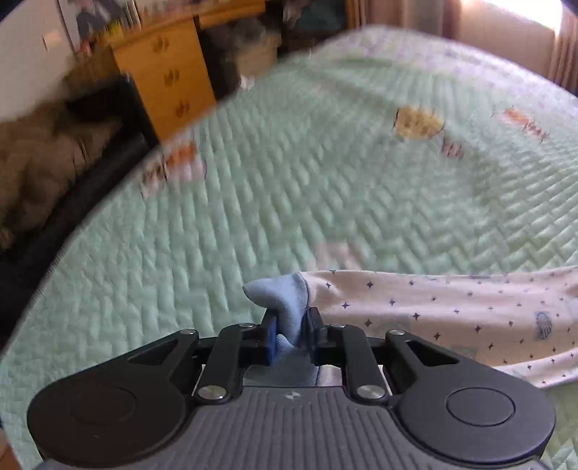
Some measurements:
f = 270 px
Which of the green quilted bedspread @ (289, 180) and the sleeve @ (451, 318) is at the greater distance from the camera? The green quilted bedspread.
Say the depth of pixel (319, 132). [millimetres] 301 millimetres.
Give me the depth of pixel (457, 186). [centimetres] 23.7 centimetres.
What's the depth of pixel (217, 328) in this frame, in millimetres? 176 millimetres.
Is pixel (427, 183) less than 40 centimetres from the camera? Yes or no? Yes.
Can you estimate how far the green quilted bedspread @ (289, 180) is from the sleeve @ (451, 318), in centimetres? 18.7 centimetres.
